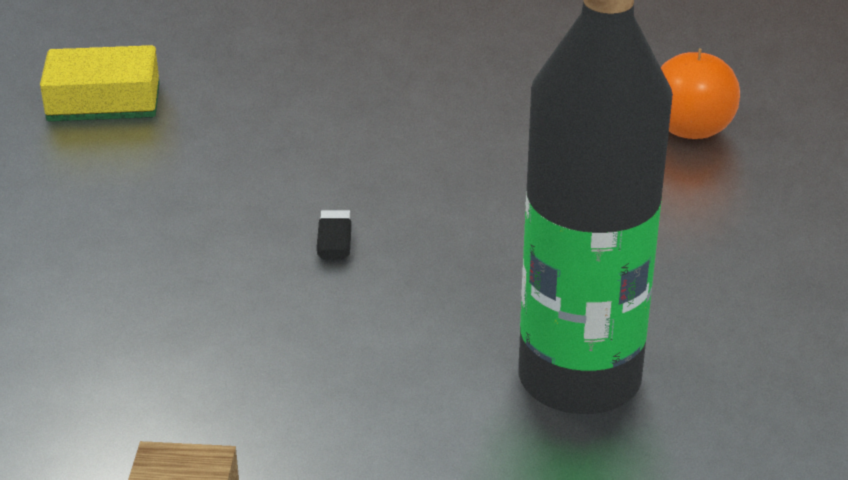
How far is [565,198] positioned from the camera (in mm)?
983

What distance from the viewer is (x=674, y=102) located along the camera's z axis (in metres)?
1.32

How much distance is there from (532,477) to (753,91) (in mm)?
539

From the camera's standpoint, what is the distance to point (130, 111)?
1.39m

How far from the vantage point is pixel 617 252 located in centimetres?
100.3

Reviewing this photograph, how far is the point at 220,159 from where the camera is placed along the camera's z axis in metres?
1.34

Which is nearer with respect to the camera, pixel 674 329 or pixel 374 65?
pixel 674 329

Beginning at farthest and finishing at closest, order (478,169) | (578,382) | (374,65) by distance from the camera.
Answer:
(374,65) → (478,169) → (578,382)

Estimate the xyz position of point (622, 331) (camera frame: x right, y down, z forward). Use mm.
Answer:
(132, 61, 1047)

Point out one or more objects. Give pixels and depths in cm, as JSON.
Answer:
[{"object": "plug", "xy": [334, 235], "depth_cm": 122.9}]

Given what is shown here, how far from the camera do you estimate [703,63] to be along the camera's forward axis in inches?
52.32

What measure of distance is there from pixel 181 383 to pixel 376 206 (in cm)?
25.3

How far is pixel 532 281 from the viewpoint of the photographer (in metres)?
1.04

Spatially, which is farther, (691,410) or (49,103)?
(49,103)

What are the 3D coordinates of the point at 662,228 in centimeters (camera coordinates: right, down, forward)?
(19.1, -0.9, 125.8)

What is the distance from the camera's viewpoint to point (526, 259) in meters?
1.05

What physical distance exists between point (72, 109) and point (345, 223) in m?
0.30

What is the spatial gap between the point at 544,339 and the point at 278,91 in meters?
0.47
